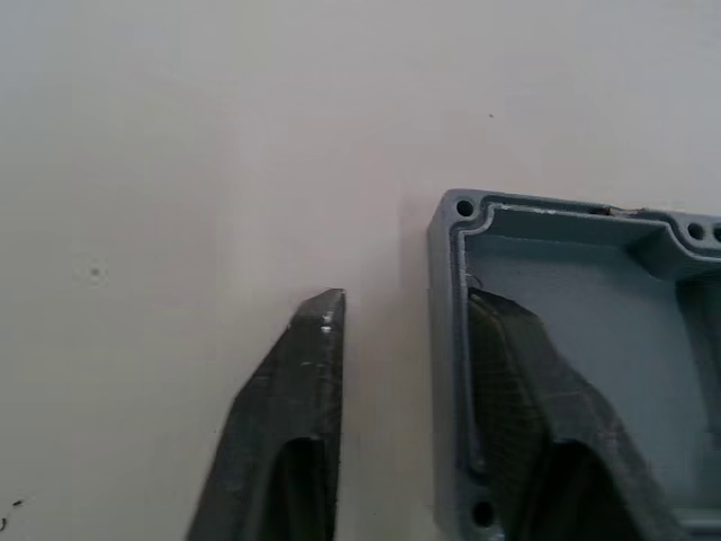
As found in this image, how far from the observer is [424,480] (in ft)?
0.306

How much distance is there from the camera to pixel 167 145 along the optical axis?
0.374 feet

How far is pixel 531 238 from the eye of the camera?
0.108 m

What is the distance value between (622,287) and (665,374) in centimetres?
2.2

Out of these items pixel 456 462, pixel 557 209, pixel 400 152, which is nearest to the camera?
pixel 456 462

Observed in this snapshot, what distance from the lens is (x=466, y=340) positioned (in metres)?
0.086

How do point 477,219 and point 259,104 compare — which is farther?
point 259,104

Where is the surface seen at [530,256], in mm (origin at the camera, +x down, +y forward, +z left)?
(-3, 108, -41)

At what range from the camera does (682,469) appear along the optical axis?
0.322 ft

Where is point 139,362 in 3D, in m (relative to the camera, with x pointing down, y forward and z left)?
(0.020, 0.094, 0.047)

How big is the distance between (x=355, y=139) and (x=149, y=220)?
0.057 m

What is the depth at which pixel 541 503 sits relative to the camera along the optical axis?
0.063 metres

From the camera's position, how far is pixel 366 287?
107mm

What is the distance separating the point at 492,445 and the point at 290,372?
37mm

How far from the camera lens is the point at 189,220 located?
0.107 m

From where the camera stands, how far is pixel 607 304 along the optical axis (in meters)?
0.107

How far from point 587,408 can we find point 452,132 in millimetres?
88

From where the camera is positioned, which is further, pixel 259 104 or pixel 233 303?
pixel 259 104

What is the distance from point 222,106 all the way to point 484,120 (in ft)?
0.243

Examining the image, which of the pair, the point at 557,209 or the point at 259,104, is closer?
the point at 557,209

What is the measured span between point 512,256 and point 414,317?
2.8cm

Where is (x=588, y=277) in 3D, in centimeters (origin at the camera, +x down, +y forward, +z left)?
(0.2, 10.9, -5.6)

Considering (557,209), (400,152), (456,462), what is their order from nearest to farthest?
(456,462), (557,209), (400,152)
